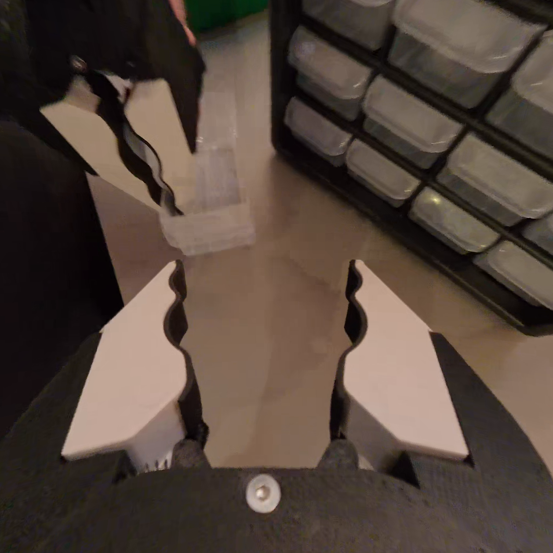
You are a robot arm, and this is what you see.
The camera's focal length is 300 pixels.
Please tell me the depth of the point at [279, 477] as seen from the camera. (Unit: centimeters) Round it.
5
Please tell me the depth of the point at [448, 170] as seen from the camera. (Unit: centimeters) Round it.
19
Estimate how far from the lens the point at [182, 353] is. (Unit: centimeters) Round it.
8
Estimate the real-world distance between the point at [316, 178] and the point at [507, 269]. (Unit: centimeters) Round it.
16
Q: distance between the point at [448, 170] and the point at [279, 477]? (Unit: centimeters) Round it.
20
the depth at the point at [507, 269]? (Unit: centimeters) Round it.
20
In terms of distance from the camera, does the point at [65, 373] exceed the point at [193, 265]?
No
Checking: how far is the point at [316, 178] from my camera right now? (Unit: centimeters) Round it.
27
